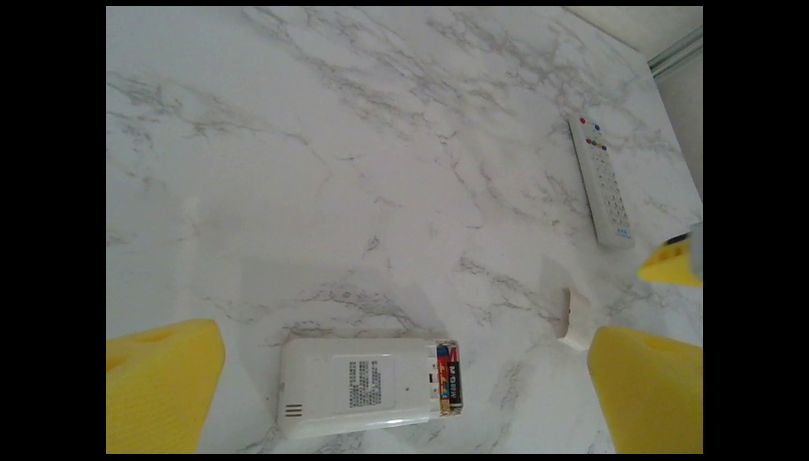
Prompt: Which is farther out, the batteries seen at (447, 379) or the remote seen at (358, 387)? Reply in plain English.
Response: The more distant is the batteries.

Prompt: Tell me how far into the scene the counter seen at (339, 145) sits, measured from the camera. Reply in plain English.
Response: Depth: 0.29 m.

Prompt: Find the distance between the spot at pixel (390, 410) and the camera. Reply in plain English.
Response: It's about 0.22 m away.

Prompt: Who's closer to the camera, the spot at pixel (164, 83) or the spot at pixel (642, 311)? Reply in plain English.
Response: It looks like the spot at pixel (164, 83) is nearer.

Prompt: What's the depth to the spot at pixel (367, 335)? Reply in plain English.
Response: Roughly 0.25 m.

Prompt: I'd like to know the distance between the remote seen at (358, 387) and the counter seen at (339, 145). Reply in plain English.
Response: Looks like 0.18 m.

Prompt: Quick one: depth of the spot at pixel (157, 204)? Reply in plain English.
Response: Looks like 0.21 m.

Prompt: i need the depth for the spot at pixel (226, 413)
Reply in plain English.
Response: Roughly 0.20 m from the viewpoint.

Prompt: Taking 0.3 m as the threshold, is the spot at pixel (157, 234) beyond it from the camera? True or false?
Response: false

